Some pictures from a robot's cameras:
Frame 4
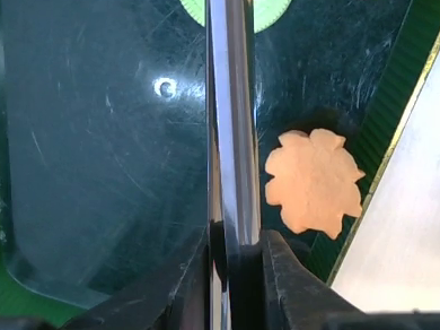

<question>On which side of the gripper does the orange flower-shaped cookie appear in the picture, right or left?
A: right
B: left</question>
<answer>A</answer>
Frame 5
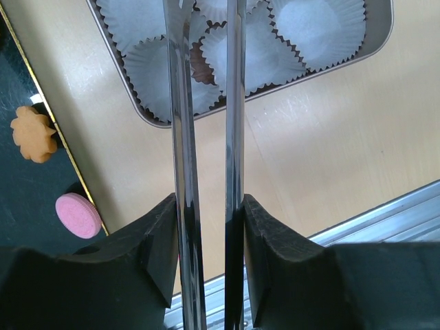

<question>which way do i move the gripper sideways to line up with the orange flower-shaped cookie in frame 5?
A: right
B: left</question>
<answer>B</answer>
